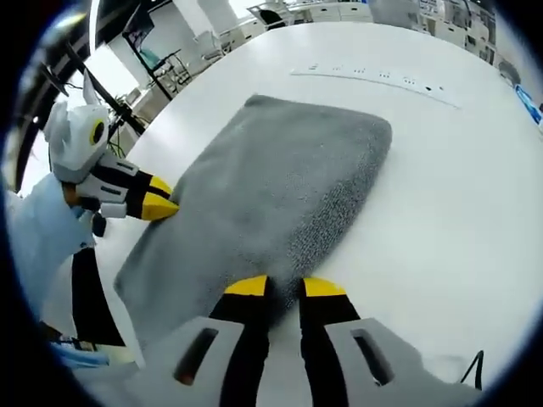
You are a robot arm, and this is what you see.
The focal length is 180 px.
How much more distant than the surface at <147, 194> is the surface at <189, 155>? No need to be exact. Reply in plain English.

Compared with the surface at <147, 194>, the surface at <189, 155> is farther from the lens by 0.09m.

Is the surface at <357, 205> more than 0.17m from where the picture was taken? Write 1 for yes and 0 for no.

0

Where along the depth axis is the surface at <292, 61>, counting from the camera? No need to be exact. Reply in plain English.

In this image, the depth of the surface at <292, 61> is roughly 0.30m.

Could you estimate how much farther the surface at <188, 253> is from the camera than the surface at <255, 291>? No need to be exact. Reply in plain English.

Subtracting the depth of the surface at <255, 291> from that of the surface at <188, 253> gives 0.05m.

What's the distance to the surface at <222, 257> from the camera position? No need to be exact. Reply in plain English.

The image puts the surface at <222, 257> at a depth of 0.13m.

